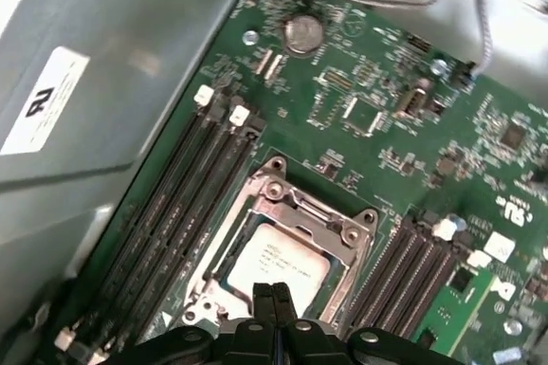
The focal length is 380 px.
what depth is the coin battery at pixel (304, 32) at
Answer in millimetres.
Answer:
Roughly 195 mm
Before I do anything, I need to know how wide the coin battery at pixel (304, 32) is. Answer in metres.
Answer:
Roughly 0.020 m
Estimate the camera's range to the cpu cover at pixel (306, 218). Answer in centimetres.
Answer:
Roughly 19.3 cm
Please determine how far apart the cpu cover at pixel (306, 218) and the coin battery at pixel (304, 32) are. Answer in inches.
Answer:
Roughly 3.8 in
